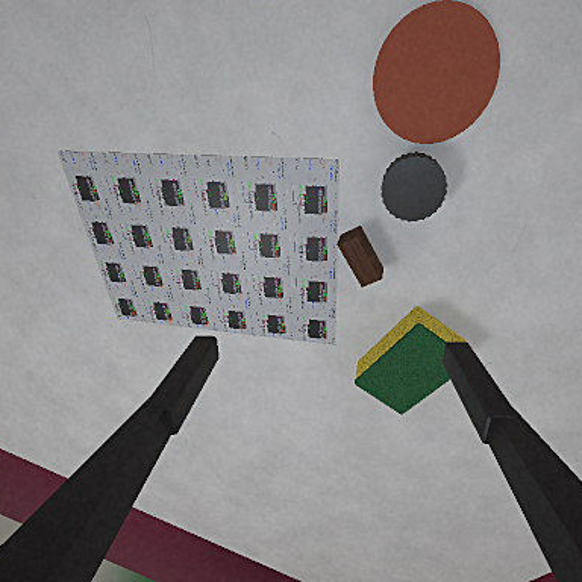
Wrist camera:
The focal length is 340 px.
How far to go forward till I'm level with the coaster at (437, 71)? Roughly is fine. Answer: ~208 mm
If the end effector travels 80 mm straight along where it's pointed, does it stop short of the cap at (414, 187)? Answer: yes
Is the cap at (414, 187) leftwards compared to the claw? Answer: no
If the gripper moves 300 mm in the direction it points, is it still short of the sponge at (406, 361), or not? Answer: no
